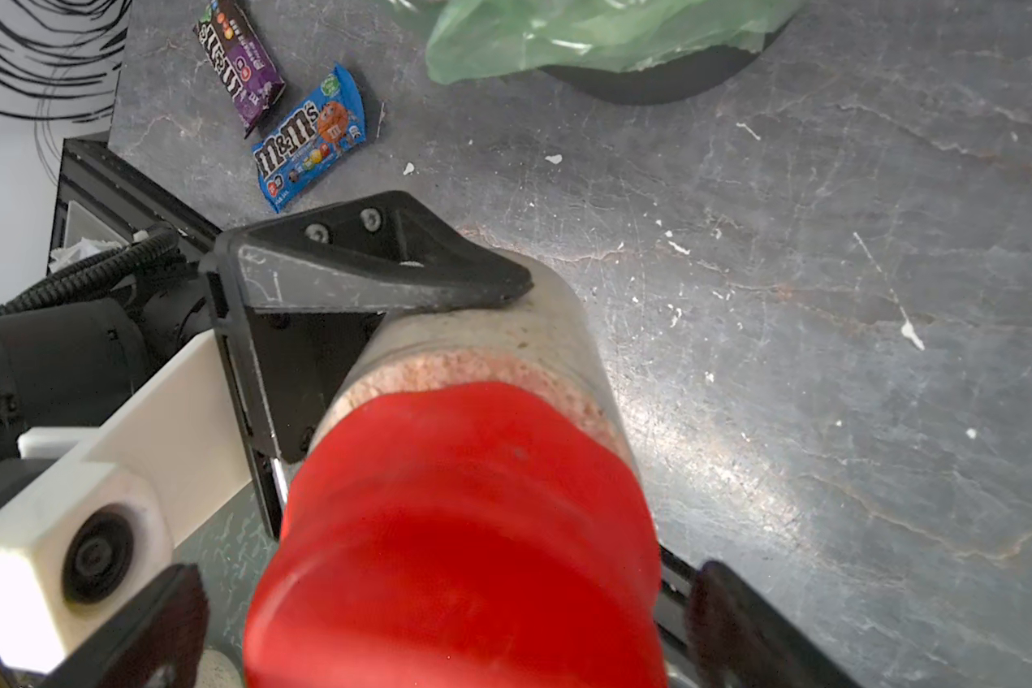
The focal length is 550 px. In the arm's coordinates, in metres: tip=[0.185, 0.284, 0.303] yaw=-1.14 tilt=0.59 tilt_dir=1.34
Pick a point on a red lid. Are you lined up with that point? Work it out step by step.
Red lid: pixel (455, 636)
Going straight down, the gripper lands at: (450, 591)
Gap right in the image ≈ 0.010 m
Gap up in the image ≈ 0.011 m (as if seen from straight overhead; perspective puts the point's pixel below the landing spot)
Image right, in the arm's axes = (cos(yaw), sin(yaw)) = (cos(-1.14), sin(-1.14)) = (0.418, -0.909)
Image up, in the arm's axes = (-sin(yaw), cos(yaw)) = (0.909, 0.418)
Move = gap right * image right + gap up * image up = 0.010 * (0.418, -0.909) + 0.011 * (0.909, 0.418) = (0.014, -0.004) m
Target = tip + move = (0.185, 0.284) + (0.014, -0.004) = (0.199, 0.280) m
Length of the move = sqrt(0.014^2 + (-0.004)^2) = 0.015 m
Lined up (within 0.02 m)? 0.015 < 0.02, so yes
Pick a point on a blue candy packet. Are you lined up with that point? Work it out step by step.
Blue candy packet: pixel (319, 131)
Going straight down, the gripper lands at: (450, 591)
Gap right in the image ≈ -0.265 m
Gap up in the image ≈ 0.121 m
Image right, in the arm's axes = (cos(yaw), sin(yaw)) = (cos(-1.14), sin(-1.14)) = (0.418, -0.909)
Image up, in the arm's axes = (-sin(yaw), cos(yaw)) = (0.909, 0.418)
Move = gap right * image right + gap up * image up = -0.265 * (0.418, -0.909) + 0.121 * (0.909, 0.418) = (-0.001, 0.291) m
Target = tip + move = (0.185, 0.284) + (-0.001, 0.291) = (0.184, 0.575) m
Length of the move = sqrt((-0.001)^2 + 0.291^2) = 0.291 m
Lined up (within 0.02 m)? 0.291 >= 0.02, so no
